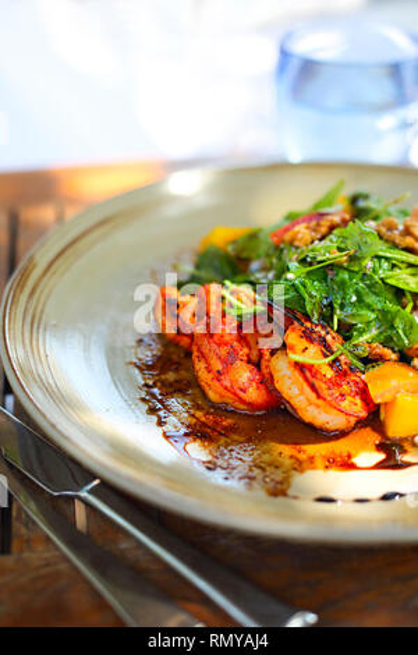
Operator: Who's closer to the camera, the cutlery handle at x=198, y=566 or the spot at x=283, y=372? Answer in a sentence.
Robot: For the cutlery handle at x=198, y=566 versus the spot at x=283, y=372, closer to the camera is the cutlery handle at x=198, y=566.
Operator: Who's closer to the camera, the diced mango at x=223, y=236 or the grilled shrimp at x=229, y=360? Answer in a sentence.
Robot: For the diced mango at x=223, y=236 versus the grilled shrimp at x=229, y=360, closer to the camera is the grilled shrimp.
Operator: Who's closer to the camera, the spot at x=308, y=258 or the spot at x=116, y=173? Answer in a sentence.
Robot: For the spot at x=308, y=258 versus the spot at x=116, y=173, closer to the camera is the spot at x=308, y=258.
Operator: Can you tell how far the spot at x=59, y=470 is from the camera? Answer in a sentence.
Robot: The range from the camera to the spot at x=59, y=470 is 463 millimetres.
